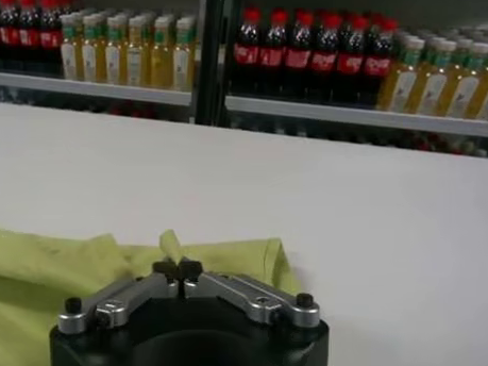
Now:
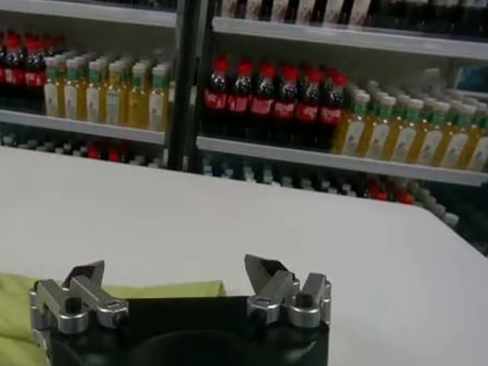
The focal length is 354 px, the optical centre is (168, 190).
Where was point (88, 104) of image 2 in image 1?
[108, 65]
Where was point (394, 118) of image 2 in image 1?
[453, 67]
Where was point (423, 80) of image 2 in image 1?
[484, 25]
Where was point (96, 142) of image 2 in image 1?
[117, 106]
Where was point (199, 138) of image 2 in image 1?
[228, 98]
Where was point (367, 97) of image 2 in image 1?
[421, 43]
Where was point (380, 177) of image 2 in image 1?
[429, 136]
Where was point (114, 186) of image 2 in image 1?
[139, 142]
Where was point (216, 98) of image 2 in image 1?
[247, 52]
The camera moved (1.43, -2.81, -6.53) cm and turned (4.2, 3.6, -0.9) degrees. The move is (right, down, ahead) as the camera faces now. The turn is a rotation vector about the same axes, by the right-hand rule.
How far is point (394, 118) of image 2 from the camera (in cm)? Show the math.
Same point in image 1: (453, 67)
Lens distortion: small
Corrected for the turn = (453, 67) rotated by (-4.2, -3.6, 0.9) degrees = (414, 104)
Parallax in x = 414 - 394 = 20 px
Pixels from centre = 414 - 168 = 246 px
Depth = (focal length * move right - pixels from centre * move ahead) / parallax = (354 * 1.43 - 246 * (-6.53)) / 20 = (506.22 - (-1606.38)) / 20 = 2112.6 / 20 = 105.6 cm
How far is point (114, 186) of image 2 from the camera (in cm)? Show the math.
Same point in image 1: (139, 142)
Lens distortion: small
Corrected for the turn = (139, 142) rotated by (-4.2, -3.6, 0.9) degrees = (117, 167)
Parallax in y = 167 - 186 = -19 px
Pixels from centre = 167 - 190 = -23 px
Depth = (focal length * move down - pixels from centre * move ahead) / parallax = (354 * (-2.81) - (-23) * (-6.53)) / (-19) = (-994.74 - 150.19) / (-19) = -1144.93 / (-19) = 60.3 cm
